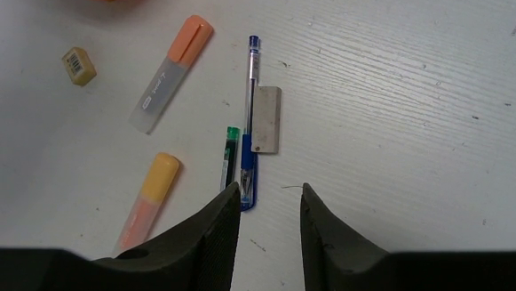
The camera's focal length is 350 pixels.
Question: Forward gap along the tool axis between gripper tips and the green pen @ (x=229, y=157)?
A. 0.362 metres B. 0.157 metres C. 0.239 metres D. 0.104 metres
Answer: D

Question: If I'm looking through this camera, how far away is the blue pen @ (x=247, y=156)?
A. 0.150 metres B. 0.294 metres
Answer: B

Question: How far ahead along the tool axis is the eraser @ (x=267, y=95) from the TCP?
A. 0.249 metres B. 0.040 metres C. 0.074 metres D. 0.136 metres
Answer: D

Question: What's the lateral misalignment of the eraser @ (x=267, y=95) relative to the jaws?
Answer: left 0.008 metres

Question: what's the side-to-side gap from the fingers to the green pen @ (x=229, y=157)
A. right 0.042 metres B. left 0.042 metres
Answer: B

Question: Should the end effector go left or right so it's aligned with the blue pen @ (x=247, y=156)?
A. left B. right
Answer: A

